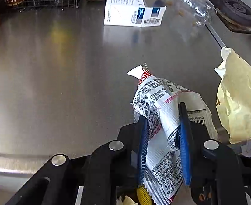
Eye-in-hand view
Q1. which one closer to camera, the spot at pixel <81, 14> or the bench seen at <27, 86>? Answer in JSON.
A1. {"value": "bench seen at <27, 86>"}

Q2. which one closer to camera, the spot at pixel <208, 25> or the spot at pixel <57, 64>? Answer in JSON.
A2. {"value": "spot at pixel <57, 64>"}

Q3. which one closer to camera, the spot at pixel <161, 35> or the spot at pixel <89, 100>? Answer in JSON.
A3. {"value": "spot at pixel <89, 100>"}

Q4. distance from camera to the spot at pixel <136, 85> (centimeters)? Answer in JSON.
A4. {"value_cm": 26.3}

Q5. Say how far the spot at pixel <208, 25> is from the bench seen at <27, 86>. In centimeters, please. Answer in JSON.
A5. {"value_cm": 37.9}

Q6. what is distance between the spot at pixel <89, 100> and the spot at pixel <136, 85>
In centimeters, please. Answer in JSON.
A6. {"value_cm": 6.9}

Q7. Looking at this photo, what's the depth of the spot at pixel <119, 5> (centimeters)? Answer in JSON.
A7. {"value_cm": 29.2}

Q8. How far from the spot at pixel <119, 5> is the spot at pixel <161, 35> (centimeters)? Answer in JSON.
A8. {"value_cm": 9.6}

